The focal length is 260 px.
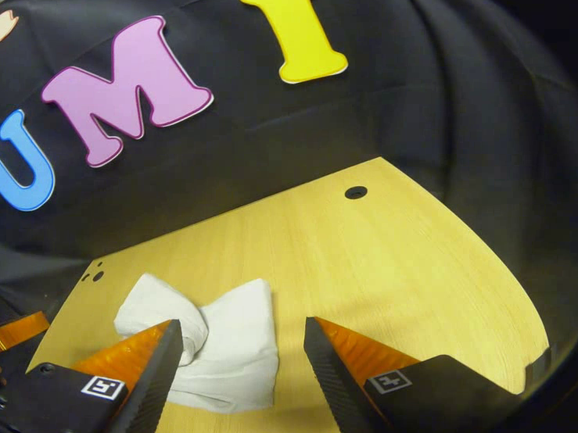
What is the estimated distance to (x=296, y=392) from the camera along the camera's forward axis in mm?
242

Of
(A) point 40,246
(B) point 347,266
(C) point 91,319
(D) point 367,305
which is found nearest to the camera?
(D) point 367,305

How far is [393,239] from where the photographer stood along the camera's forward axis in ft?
1.360

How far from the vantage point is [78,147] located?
44.7 cm

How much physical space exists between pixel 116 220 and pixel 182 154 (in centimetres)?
33.3

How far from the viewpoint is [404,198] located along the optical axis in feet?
1.604

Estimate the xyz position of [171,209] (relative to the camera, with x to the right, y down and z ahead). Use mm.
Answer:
(-330, -22, 657)

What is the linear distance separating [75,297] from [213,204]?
0.658m

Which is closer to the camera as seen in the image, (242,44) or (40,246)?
(242,44)

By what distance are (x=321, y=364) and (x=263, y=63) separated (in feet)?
1.874

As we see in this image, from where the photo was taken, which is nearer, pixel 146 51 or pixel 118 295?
pixel 146 51

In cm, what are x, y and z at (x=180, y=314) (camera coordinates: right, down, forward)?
(-16.2, 17.6, 33.8)

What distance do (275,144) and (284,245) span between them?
0.916 ft

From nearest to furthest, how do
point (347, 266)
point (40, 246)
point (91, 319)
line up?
point (347, 266) → point (91, 319) → point (40, 246)

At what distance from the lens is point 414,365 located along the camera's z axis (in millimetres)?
80

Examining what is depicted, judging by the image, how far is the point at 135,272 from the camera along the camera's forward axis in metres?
0.625

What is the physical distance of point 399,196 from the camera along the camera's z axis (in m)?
0.503

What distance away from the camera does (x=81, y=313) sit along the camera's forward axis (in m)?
0.522

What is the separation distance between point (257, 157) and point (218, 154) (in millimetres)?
98

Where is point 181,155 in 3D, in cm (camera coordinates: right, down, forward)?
(-25.7, -17.0, 55.5)

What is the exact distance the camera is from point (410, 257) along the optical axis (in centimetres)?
36.6

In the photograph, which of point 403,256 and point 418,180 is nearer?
point 403,256

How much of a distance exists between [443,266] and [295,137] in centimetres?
45.7
